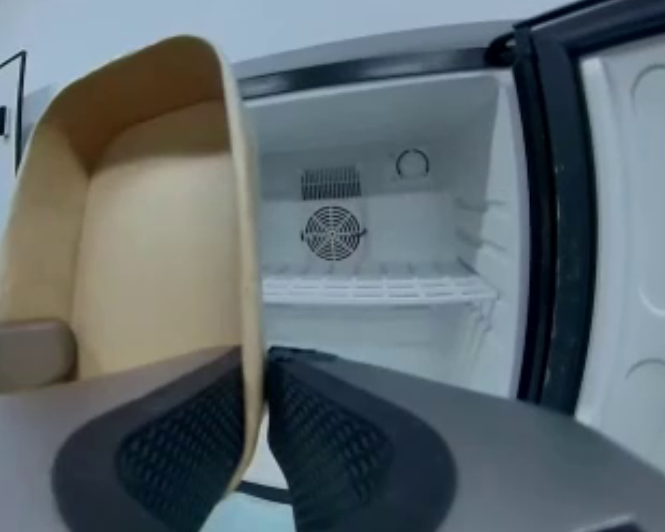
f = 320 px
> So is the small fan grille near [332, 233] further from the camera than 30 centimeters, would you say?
yes
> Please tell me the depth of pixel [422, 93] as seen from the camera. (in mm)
about 263 millimeters
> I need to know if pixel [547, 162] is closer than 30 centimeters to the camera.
yes
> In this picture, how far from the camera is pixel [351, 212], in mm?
about 474 millimeters
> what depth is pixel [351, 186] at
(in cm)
about 46.7 centimeters
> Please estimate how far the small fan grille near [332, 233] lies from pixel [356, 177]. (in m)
about 0.089 meters
